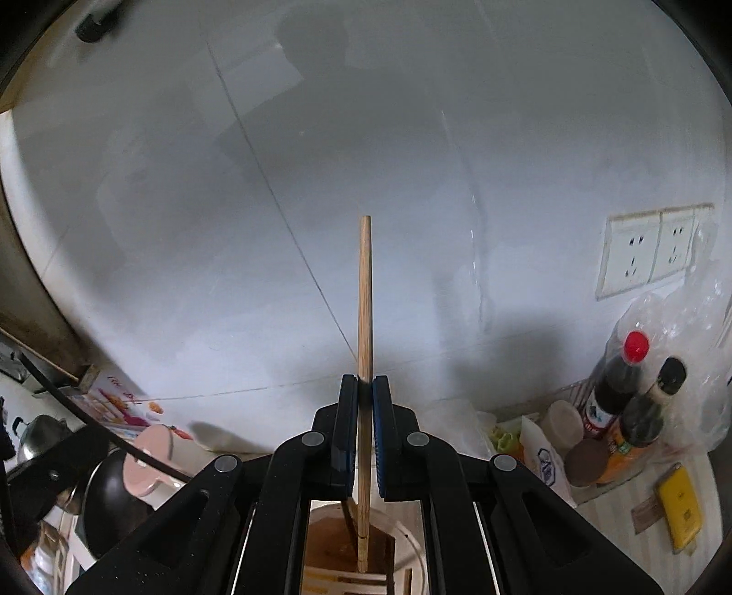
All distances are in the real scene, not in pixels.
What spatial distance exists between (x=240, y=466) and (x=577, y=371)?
15.76 inches

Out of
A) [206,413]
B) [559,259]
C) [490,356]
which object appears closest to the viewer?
[559,259]

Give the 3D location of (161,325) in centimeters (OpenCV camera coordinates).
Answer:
(-23.6, 1.8, 26.4)

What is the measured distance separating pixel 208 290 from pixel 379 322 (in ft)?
0.532

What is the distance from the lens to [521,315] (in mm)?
245

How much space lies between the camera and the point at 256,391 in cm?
32.3

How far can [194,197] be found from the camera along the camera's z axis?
0.595 ft

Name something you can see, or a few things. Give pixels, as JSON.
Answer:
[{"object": "yellow packet", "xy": [681, 508]}]

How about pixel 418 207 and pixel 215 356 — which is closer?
pixel 418 207

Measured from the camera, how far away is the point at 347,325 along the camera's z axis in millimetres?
255

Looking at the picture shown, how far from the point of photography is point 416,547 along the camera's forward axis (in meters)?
0.161

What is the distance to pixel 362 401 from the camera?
0.372 ft

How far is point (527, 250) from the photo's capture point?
8.06 inches

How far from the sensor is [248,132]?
15.5cm

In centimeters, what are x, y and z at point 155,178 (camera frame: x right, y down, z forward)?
(-17.5, -11.0, 16.7)

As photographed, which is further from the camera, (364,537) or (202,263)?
(202,263)

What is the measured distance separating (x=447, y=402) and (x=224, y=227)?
11.73 inches

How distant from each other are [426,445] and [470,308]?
18.9 centimetres
